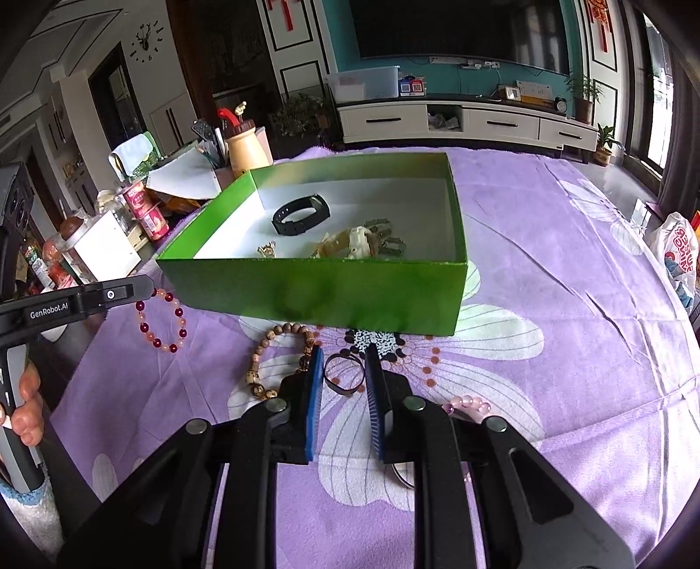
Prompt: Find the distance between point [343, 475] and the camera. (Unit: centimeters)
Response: About 13.6 cm

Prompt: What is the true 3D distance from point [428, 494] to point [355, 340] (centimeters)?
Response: About 16.7 cm

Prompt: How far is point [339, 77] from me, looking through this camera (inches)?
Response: About 54.9 in

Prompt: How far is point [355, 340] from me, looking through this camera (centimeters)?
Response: About 20.8 cm

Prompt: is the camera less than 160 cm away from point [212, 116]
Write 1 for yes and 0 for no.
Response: 0

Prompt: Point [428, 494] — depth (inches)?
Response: About 1.6 in

